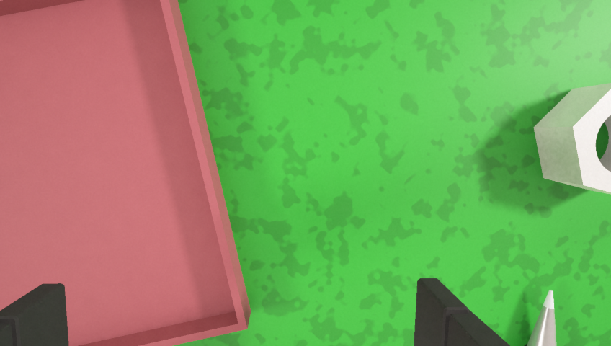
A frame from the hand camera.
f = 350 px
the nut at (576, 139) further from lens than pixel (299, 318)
no
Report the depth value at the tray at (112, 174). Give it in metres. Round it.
0.14
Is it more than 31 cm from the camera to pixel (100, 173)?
no
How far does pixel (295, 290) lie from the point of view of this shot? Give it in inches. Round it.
6
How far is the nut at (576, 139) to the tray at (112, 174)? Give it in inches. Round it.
7
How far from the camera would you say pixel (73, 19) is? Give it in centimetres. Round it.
13
